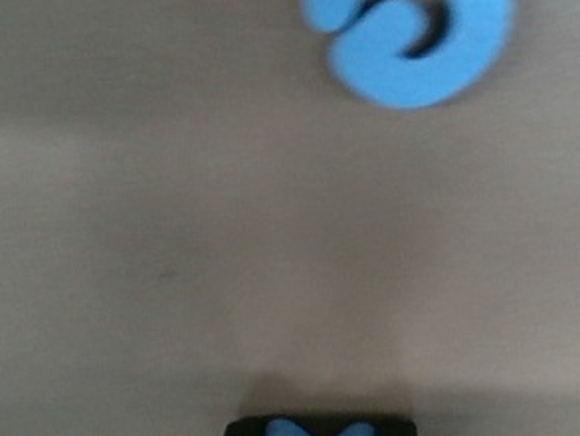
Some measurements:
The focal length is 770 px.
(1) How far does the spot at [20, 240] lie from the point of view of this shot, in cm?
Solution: 15.1 cm
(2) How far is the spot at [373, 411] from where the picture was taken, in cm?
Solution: 15.6 cm
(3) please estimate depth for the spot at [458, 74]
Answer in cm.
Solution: 12.4 cm
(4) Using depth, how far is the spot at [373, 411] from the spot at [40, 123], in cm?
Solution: 8.4 cm
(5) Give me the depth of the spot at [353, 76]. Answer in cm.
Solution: 12.7 cm
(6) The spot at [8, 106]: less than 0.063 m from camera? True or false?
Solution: False
